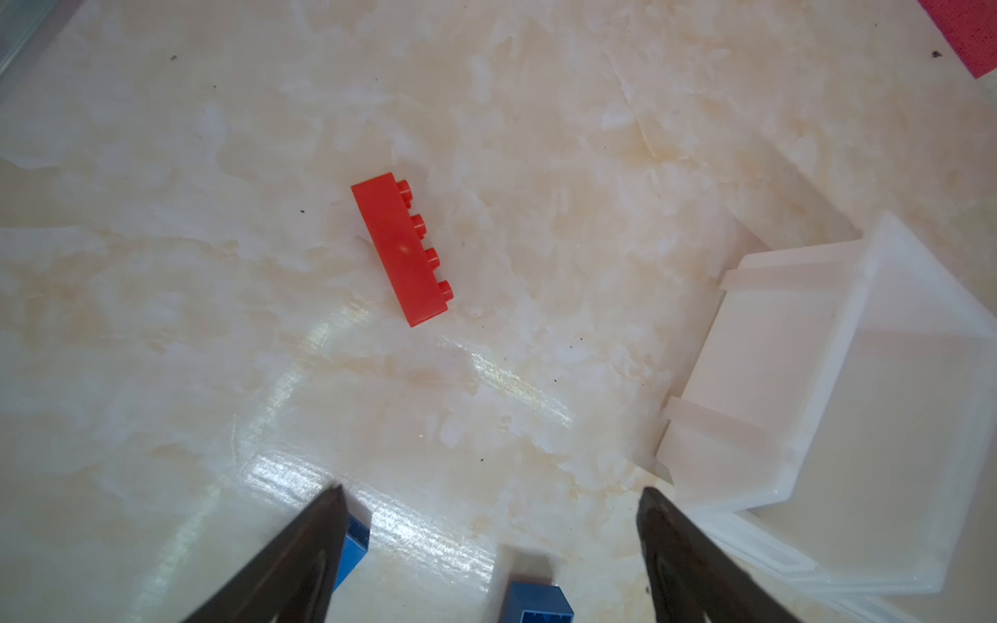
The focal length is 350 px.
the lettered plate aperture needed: Not found.
